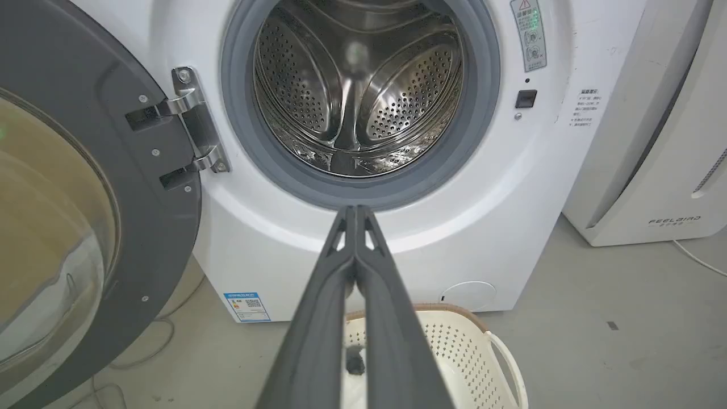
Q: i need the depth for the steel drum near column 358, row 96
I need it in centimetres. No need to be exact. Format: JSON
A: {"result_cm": 73}
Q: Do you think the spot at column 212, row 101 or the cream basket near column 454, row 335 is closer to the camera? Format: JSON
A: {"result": "spot at column 212, row 101"}
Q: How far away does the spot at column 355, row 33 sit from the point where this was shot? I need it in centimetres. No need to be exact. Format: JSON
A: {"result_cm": 64}
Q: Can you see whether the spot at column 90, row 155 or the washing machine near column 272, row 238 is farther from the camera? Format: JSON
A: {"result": "washing machine near column 272, row 238"}
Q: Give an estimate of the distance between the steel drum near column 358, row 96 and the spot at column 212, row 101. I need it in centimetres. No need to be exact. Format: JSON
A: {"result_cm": 45}
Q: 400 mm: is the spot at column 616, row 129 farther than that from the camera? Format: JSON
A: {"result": true}
